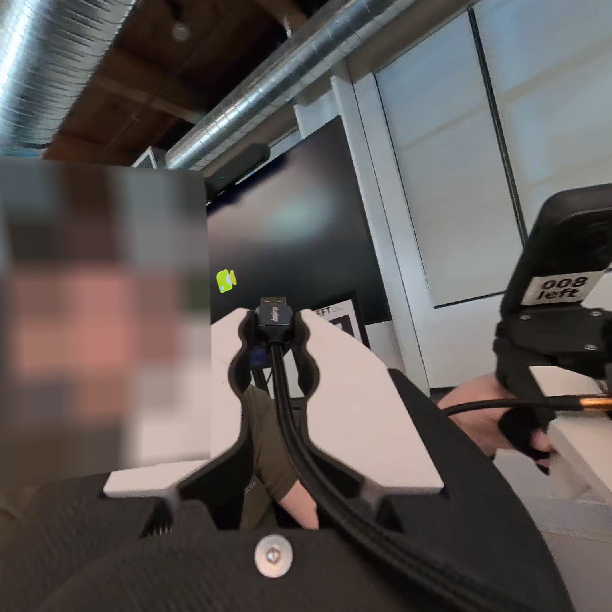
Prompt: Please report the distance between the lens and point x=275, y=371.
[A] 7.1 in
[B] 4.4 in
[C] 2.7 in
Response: [B]

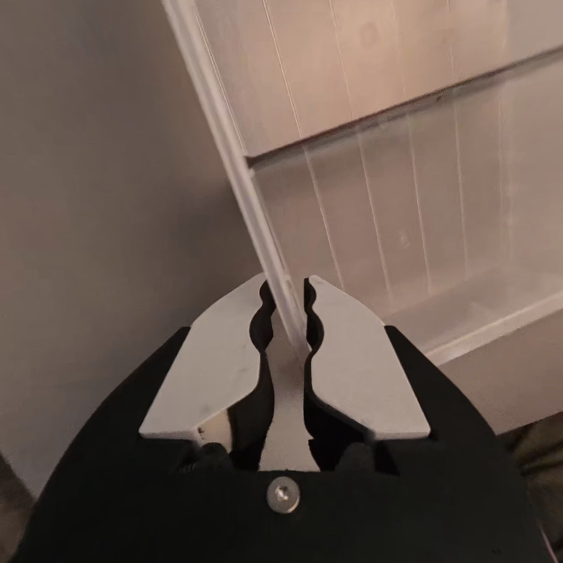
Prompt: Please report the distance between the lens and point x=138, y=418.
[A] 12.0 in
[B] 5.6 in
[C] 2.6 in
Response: [C]

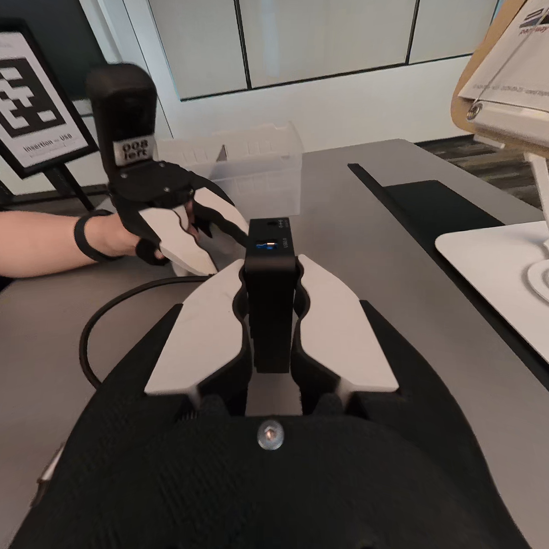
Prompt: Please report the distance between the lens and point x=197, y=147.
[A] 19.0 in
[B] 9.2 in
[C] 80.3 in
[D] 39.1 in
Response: [A]

